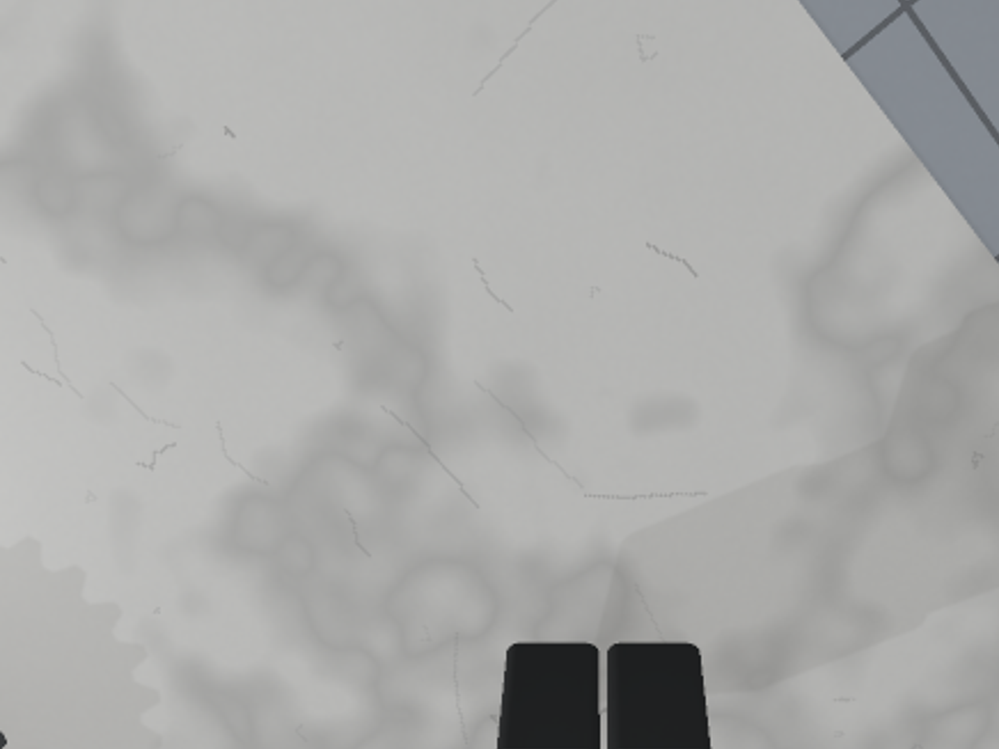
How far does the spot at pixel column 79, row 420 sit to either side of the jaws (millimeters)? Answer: 53 mm to the left
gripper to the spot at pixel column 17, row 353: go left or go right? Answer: Left
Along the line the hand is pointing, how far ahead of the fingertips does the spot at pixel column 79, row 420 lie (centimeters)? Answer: About 1.2 cm
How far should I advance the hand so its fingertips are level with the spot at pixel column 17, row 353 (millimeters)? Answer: About 13 mm
